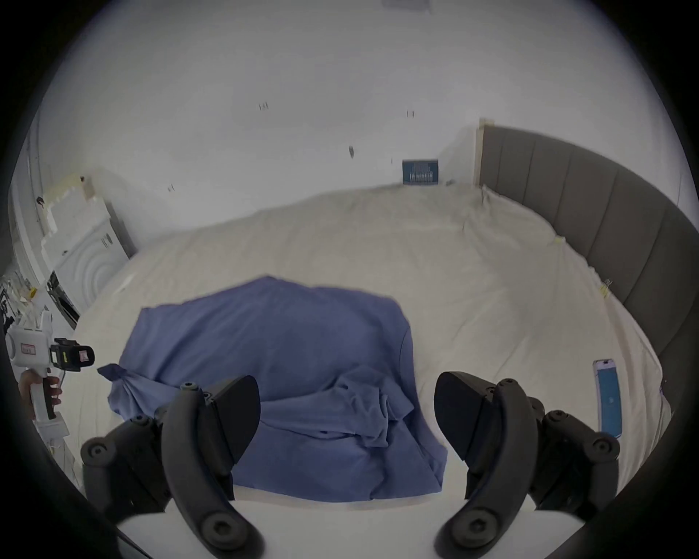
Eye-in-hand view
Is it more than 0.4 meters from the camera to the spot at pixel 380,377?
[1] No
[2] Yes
[1] No
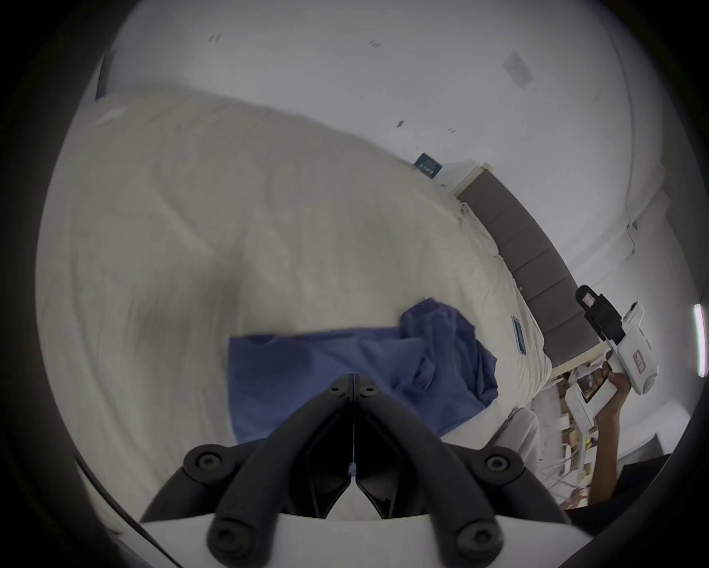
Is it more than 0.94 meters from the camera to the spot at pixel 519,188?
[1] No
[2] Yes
[2] Yes
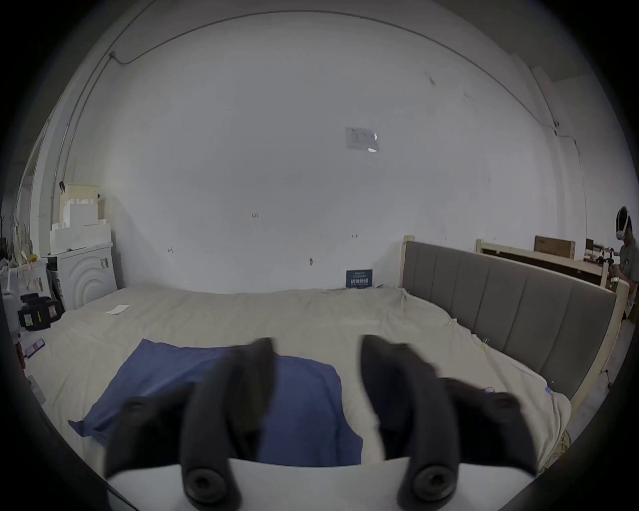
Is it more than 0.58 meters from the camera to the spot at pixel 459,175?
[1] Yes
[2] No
[1] Yes
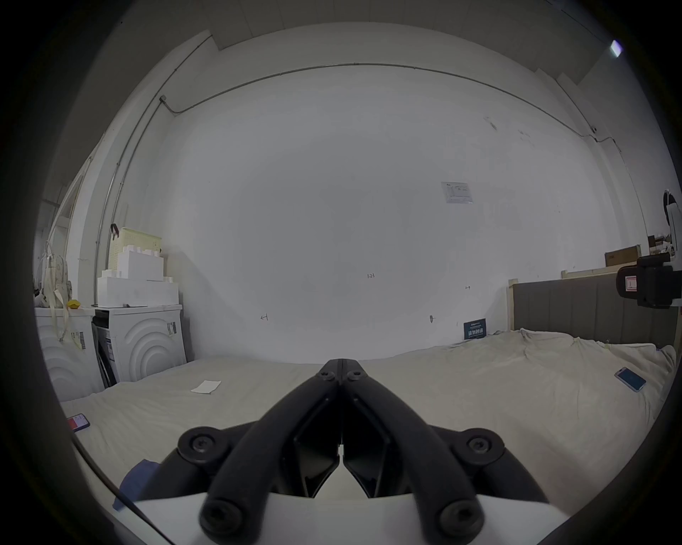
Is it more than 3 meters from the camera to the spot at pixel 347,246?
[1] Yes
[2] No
[2] No
